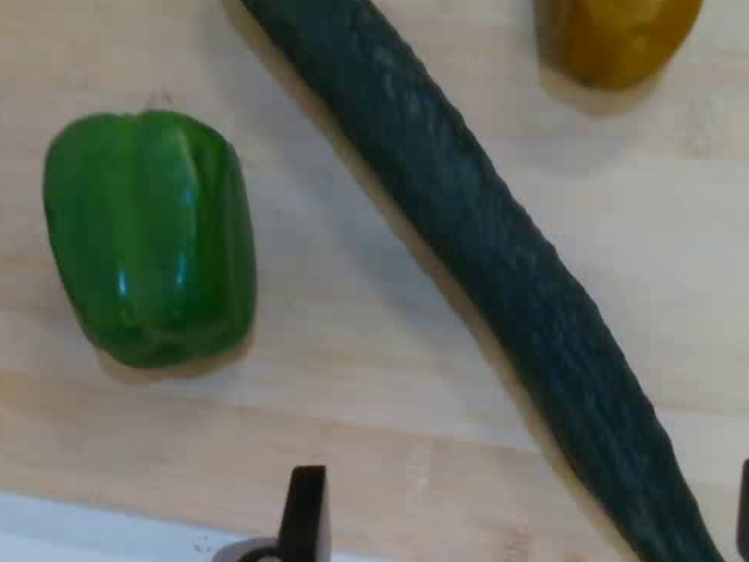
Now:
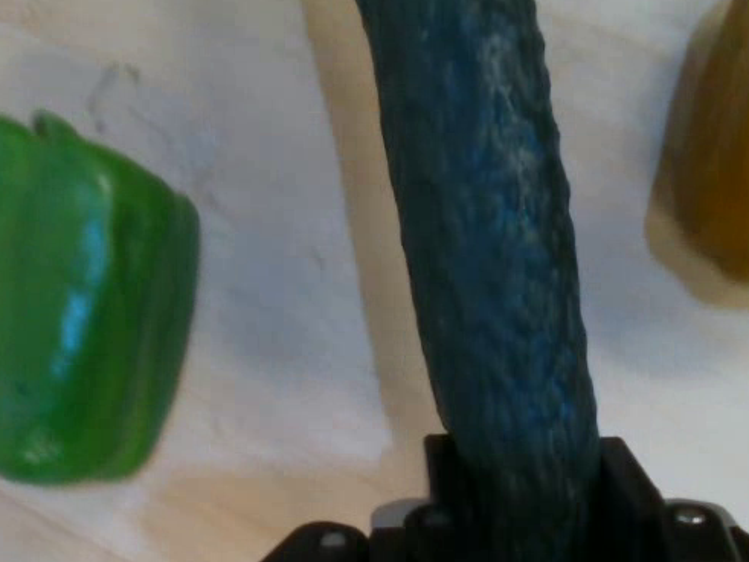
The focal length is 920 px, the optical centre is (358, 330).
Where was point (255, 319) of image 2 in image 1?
[297, 226]
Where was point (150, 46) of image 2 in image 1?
[175, 72]
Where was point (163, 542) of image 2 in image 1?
[278, 391]
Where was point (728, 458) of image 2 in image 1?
[644, 212]
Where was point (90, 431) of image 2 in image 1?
[213, 290]
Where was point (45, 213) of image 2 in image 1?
[148, 157]
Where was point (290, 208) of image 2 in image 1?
[299, 146]
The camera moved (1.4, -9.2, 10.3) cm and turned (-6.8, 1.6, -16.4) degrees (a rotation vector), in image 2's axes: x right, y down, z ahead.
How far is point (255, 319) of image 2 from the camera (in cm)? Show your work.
In image 1: (297, 226)
Lens distortion: small
Without the rotation = (297, 226) rotated by (6.8, -1.6, 16.4) degrees = (318, 97)
Parallax in y = 97 - 319 = -222 px
Pixels from centre = 97 - 330 = -233 px
Depth = (focal length × move down - pixels from centre × move ahead) / parallax = (920 × (-9.2) - (-233) × 10.3) / (-222) = (-8464 - (-2399.9)) / (-222) = -6064.1 / (-222) = 27.3 cm
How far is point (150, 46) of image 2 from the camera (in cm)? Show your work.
In image 1: (175, 72)
Lens distortion: small
Without the rotation = (175, 72) rotated by (6.8, -1.6, 16.4) degrees = (240, -99)
Parallax in y = -99 - 46 = -145 px
Pixels from centre = -99 - 330 = -429 px
Depth = (focal length × move down - pixels from centre × move ahead) / parallax = (920 × (-9.2) - (-429) × 10.3) / (-145) = (-8464 - (-4418.7)) / (-145) = -4045.3 / (-145) = 27.9 cm
